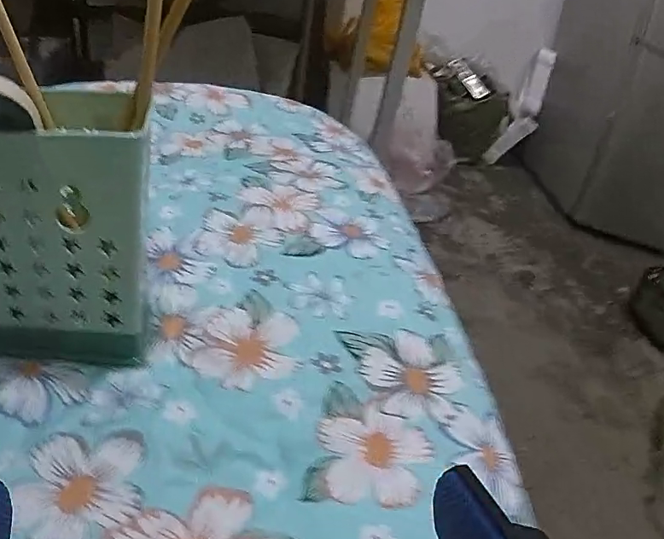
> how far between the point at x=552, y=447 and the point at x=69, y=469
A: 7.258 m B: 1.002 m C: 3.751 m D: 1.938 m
B
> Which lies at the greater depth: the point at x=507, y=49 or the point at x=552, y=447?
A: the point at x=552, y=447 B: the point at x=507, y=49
B
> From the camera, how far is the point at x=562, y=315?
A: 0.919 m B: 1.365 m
B
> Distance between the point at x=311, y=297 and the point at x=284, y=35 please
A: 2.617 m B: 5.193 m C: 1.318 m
C
